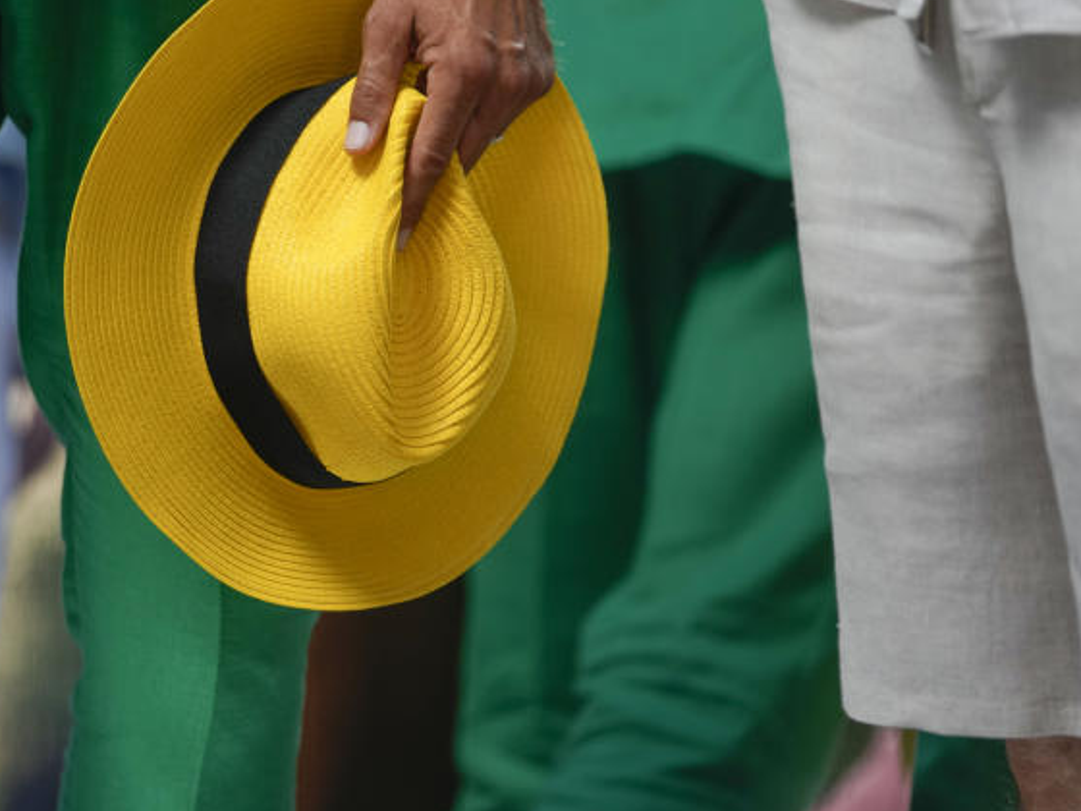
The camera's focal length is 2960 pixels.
Compute the depth of the yellow straw hat located at (321, 306) in camera coordinates. Tell me briefly.
Somewhere near 147 cm.

What does the hat crown located at (375, 300) measure lengthwise? Tell me briefly.
I'd guess 19 cm.

